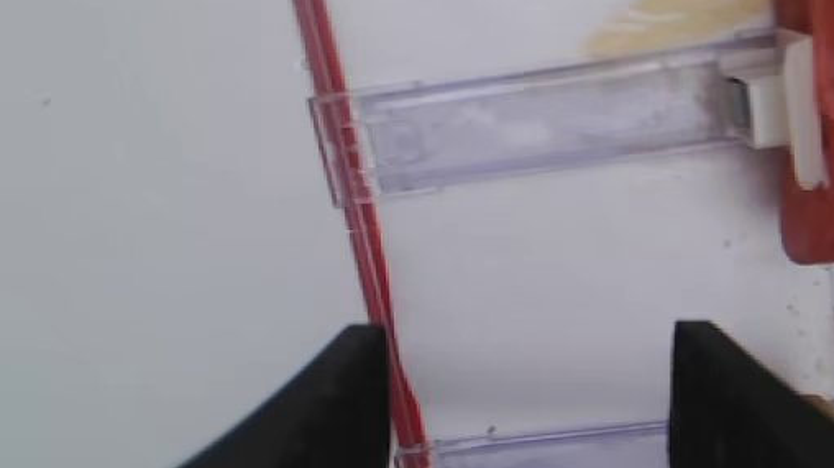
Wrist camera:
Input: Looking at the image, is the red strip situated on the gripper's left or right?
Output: Left.
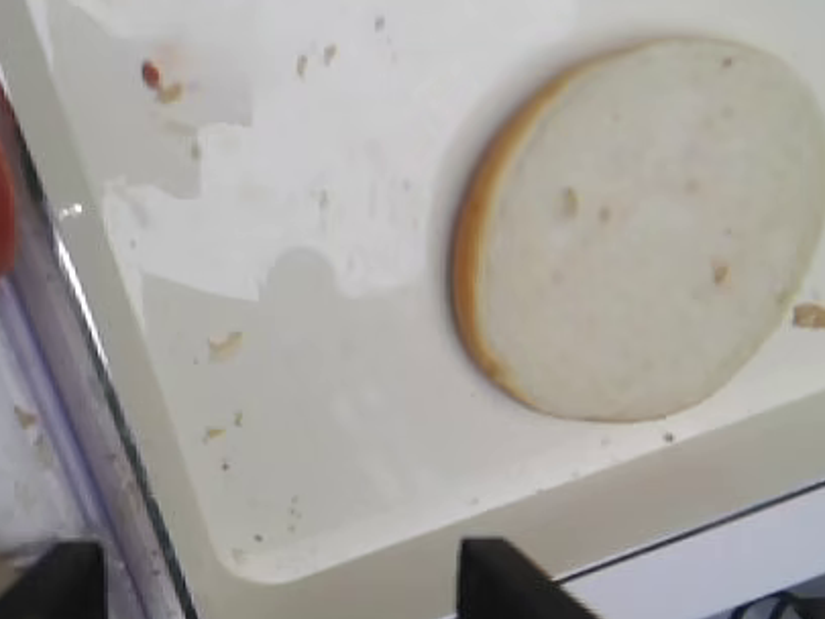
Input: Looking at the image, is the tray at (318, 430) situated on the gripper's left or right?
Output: Right.
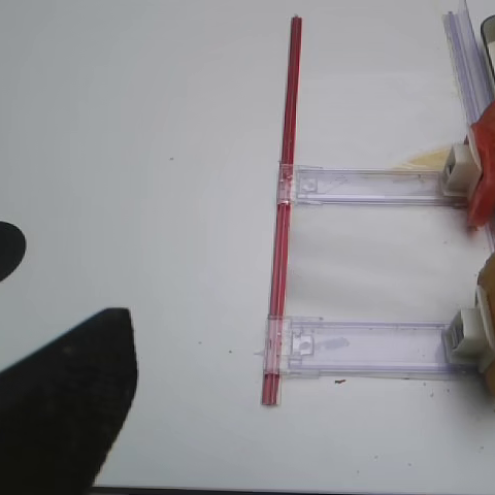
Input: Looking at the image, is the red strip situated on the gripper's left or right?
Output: Left.
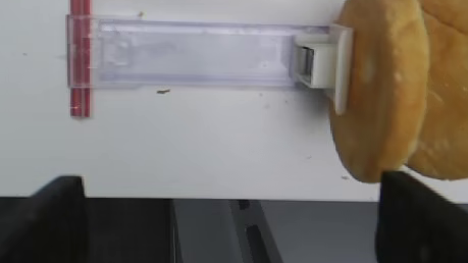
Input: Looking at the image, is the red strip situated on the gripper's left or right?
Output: Left.
